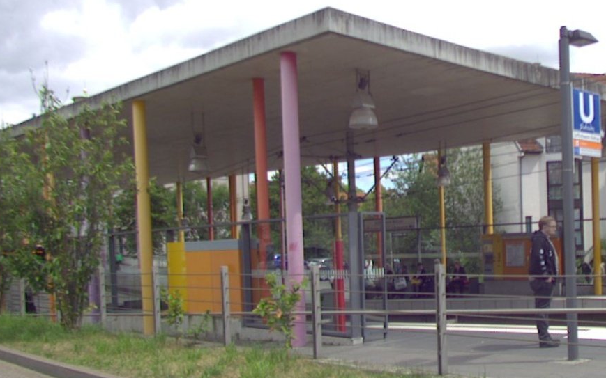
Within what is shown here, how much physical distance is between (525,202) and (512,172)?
1.89 metres

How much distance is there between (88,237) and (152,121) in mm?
8277

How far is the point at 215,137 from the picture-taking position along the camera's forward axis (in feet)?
74.2

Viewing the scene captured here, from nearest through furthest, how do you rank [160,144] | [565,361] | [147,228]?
[565,361], [147,228], [160,144]

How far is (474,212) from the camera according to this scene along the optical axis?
1619 inches

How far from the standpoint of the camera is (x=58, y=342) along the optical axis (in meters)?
11.3

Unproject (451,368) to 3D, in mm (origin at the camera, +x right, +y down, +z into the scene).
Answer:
(1875, 2195, 8460)

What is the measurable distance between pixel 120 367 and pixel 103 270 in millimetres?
4771

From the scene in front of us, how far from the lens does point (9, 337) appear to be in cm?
1203

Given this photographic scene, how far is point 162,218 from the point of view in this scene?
68404mm

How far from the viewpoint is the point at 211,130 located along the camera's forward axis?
69.3 ft

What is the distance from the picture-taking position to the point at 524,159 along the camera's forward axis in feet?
129

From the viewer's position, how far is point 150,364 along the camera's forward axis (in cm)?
879

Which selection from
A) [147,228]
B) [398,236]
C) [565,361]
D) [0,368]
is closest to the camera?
[565,361]

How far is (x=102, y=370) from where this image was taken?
342 inches

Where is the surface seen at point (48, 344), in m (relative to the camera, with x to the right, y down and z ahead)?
(-3.81, 2.32, 11.10)

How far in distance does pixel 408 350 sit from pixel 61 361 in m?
4.82

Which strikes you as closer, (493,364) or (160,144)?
(493,364)

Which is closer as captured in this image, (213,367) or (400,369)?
(213,367)

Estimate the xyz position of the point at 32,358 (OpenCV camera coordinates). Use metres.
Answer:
(-3.63, 2.27, 9.92)

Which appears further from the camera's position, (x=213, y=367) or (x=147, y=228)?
(x=147, y=228)

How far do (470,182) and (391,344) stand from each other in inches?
1237

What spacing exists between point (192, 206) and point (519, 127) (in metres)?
39.1
